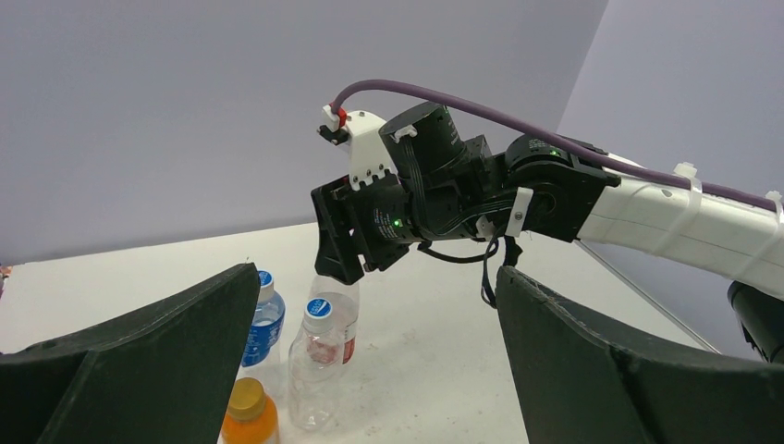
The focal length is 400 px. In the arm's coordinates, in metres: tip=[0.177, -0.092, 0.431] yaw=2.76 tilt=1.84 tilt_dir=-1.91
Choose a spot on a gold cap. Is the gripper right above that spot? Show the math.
Gold cap: at (249, 398)
Where the gripper would land: below the image
Error right in the image ~ -0.102 m
Error up in the image ~ 0.128 m
Image right, in the arm's axes = (cos(yaw), sin(yaw)) = (cos(2.76), sin(2.76)) = (-0.928, 0.372)
Image up, in the arm's axes = (-sin(yaw), cos(yaw)) = (-0.372, -0.928)
Move = error right * image right + error up * image up = -0.102 * (-0.928, 0.372) + 0.128 * (-0.372, -0.928) = (0.047, -0.157) m
Goal = tip + move = (0.177, -0.092) + (0.047, -0.157) = (0.224, -0.249) m
Length of the move = sqrt(0.047**2 + (-0.157)**2) = 0.164 m
Lined up (within 0.02 m)? 0.164 >= 0.02, so no
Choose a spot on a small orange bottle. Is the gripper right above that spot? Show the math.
Small orange bottle: at (240, 421)
Where the gripper would land: below the image
Error right in the image ~ -0.108 m
Error up in the image ~ 0.113 m
Image right, in the arm's axes = (cos(yaw), sin(yaw)) = (cos(2.76), sin(2.76)) = (-0.928, 0.372)
Image up, in the arm's axes = (-sin(yaw), cos(yaw)) = (-0.372, -0.928)
Move = error right * image right + error up * image up = -0.108 * (-0.928, 0.372) + 0.113 * (-0.372, -0.928) = (0.058, -0.145) m
Goal = tip + move = (0.177, -0.092) + (0.058, -0.145) = (0.235, -0.237) m
Length of the move = sqrt(0.058**2 + (-0.145)**2) = 0.156 m
Lined up (within 0.02 m)? 0.156 >= 0.02, so no
